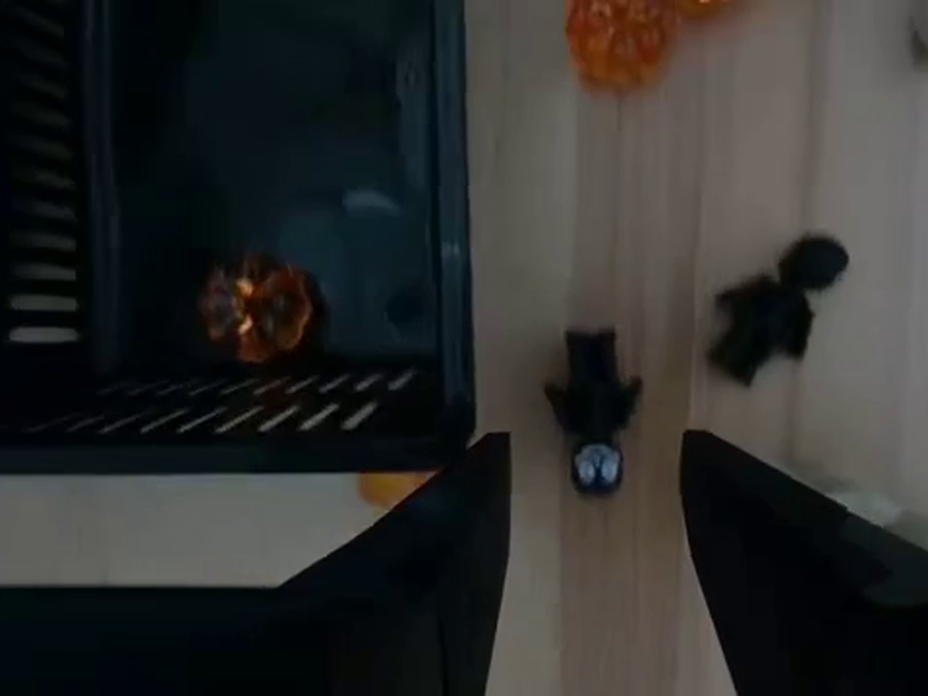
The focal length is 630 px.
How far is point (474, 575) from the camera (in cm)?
7.4
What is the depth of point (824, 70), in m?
0.137
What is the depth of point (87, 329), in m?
0.143
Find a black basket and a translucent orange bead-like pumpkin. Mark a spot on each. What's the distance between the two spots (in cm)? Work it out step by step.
Black basket: pixel (155, 138), depth ≈ 14.7 cm
Translucent orange bead-like pumpkin: pixel (619, 29), depth ≈ 13.3 cm
Difference across the image ≈ 10.9 cm
Depth difference = 14.7 - 13.3 = 1.4 cm
Total distance = √(difference across the image² + depth difference²) = √(10.9² + 1.4²) = 11.0 cm
